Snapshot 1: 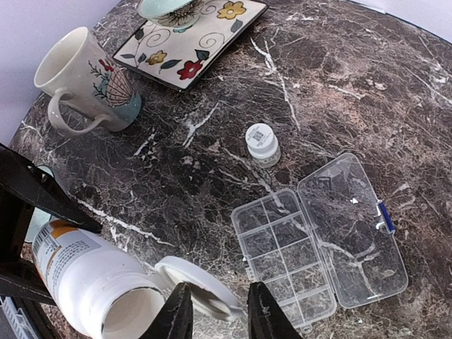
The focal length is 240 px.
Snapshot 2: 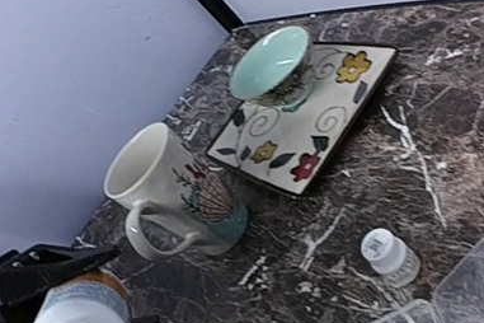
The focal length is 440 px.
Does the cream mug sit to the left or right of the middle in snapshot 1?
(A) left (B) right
(A) left
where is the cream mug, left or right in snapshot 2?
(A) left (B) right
(A) left
